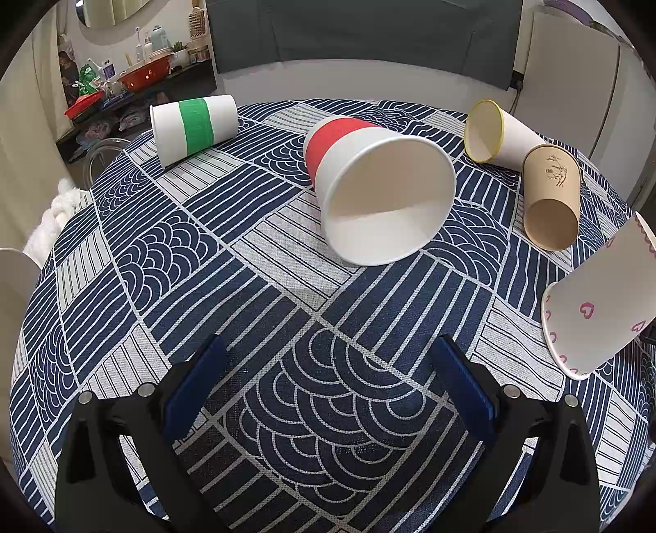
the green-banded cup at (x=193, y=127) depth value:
7.6 inches.
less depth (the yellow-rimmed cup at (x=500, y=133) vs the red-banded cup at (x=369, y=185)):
The red-banded cup.
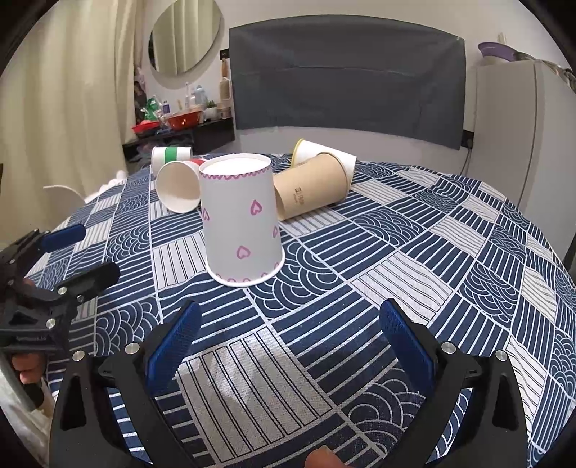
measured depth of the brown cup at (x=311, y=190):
9.3 inches.
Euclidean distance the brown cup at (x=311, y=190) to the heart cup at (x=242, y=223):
4.4 inches.
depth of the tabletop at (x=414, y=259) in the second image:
7.6 inches.
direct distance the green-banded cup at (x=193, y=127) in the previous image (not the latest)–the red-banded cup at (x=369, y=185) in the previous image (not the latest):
7.7 inches.
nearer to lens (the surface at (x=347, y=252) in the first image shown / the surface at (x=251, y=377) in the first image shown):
The surface at (x=251, y=377) in the first image shown.
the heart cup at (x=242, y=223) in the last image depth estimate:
5.9 inches.
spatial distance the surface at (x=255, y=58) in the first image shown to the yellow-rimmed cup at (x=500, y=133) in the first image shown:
34.2 inches.
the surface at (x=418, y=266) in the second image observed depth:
7.3 inches.
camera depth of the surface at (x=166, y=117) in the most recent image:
40.4 inches.
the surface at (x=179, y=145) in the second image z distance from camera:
37.6 inches.
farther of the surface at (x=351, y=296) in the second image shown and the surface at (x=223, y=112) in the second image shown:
The surface at (x=223, y=112) in the second image shown.
